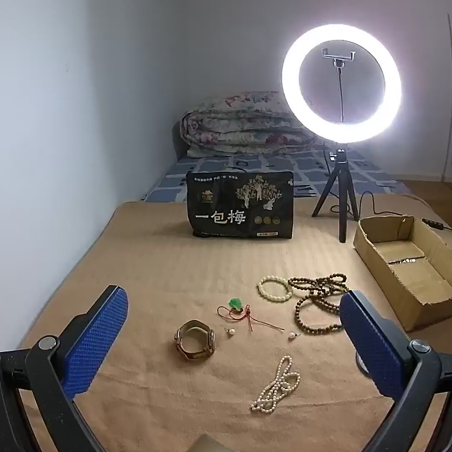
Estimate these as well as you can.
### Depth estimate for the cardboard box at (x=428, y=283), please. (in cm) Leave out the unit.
35.9

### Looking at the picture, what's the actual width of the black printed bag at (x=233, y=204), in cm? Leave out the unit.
14.3

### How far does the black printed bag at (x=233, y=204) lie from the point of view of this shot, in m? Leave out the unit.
0.555

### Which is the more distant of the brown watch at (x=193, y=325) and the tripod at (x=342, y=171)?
tripod

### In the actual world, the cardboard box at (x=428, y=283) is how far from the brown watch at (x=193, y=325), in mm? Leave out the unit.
419

